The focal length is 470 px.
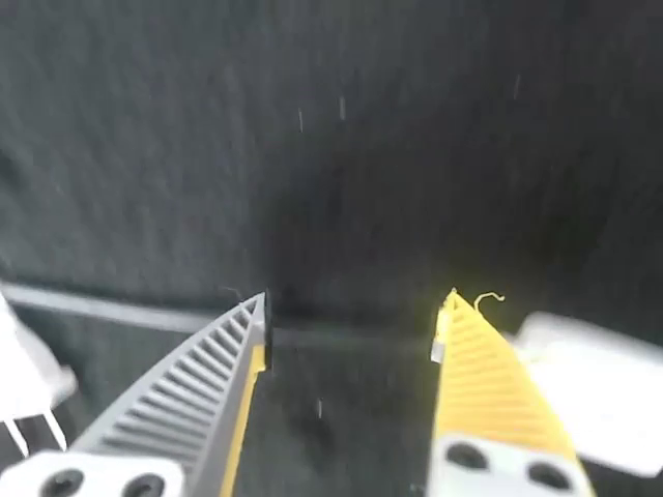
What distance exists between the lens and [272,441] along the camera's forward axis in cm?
14.7

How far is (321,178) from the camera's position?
0.392 feet

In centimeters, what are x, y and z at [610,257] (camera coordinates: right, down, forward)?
(7.9, 0.4, 12.8)

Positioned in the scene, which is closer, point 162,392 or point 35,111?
point 162,392

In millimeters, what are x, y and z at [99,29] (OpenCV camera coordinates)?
(-50, -48, 108)

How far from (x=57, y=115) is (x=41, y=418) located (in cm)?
9.0

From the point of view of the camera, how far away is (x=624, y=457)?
0.493ft

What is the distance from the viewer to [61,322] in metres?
0.13

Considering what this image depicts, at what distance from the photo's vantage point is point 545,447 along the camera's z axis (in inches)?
3.04

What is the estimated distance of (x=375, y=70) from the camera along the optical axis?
0.367 feet

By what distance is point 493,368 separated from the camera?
0.315 ft

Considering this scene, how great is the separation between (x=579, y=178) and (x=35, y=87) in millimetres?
135

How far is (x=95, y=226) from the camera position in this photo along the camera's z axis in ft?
0.40

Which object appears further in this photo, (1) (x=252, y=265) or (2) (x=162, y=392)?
(1) (x=252, y=265)

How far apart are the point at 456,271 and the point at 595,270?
38 mm

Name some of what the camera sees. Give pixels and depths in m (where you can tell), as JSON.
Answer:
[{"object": "white plug", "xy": [26, 378], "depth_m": 0.123}, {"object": "black cord", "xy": [124, 310]}]

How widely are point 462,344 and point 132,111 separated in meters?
0.09

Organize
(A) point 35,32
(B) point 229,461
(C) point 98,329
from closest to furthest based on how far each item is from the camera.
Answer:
(B) point 229,461 → (A) point 35,32 → (C) point 98,329
